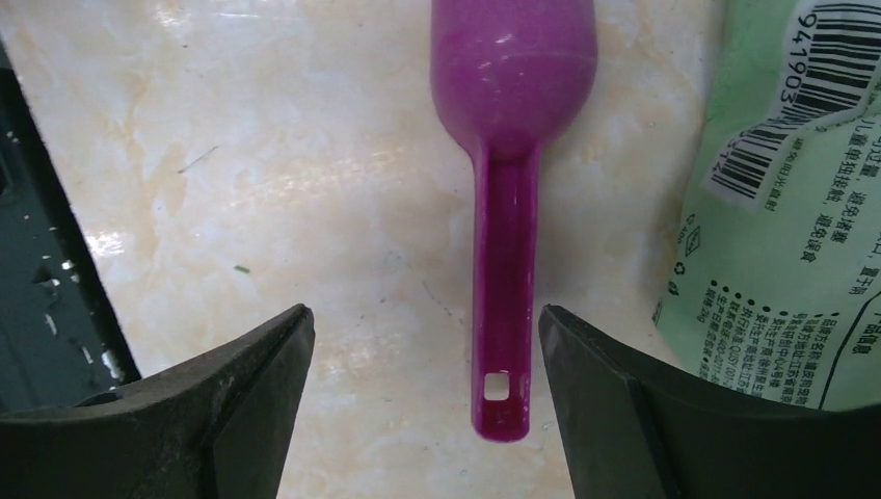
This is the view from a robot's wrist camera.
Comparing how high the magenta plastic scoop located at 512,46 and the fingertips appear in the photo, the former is higher.
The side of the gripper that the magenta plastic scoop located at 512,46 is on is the right.
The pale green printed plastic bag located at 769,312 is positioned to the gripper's right.
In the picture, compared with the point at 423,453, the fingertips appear higher.
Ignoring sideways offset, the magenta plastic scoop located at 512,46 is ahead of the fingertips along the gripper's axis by 5.8 centimeters.
